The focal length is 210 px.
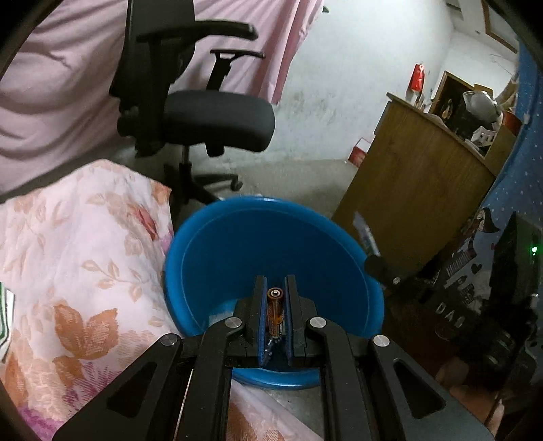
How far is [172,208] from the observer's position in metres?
0.742

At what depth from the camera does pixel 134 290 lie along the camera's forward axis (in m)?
0.118

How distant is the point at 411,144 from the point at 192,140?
596mm

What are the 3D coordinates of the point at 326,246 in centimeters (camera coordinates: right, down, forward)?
(8.9, 2.8, 33.3)

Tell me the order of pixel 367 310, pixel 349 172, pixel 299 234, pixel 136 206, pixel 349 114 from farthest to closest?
pixel 349 172 → pixel 349 114 → pixel 299 234 → pixel 367 310 → pixel 136 206

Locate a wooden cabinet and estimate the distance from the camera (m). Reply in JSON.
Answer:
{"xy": [417, 180], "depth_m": 0.503}

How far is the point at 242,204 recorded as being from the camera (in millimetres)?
307

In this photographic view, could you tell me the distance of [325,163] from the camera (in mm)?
1758

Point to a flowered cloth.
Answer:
(85, 258)

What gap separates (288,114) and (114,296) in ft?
4.514

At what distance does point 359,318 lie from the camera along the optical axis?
239 millimetres

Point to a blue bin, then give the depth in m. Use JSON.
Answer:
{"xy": [238, 251], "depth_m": 0.350}

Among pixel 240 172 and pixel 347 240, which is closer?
pixel 347 240

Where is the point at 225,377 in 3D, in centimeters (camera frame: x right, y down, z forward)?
(-1.6, 5.0, 5.5)

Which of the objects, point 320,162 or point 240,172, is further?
point 320,162

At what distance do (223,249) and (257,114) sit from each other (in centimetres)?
40.8

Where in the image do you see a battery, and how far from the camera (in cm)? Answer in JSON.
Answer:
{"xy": [275, 314], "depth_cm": 11.0}

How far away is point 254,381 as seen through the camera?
13.5cm

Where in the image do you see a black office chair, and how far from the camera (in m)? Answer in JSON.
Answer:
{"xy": [204, 115], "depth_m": 0.399}

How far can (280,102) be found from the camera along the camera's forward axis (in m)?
1.105

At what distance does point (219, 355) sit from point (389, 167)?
26.51 inches

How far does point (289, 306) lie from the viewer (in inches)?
3.71
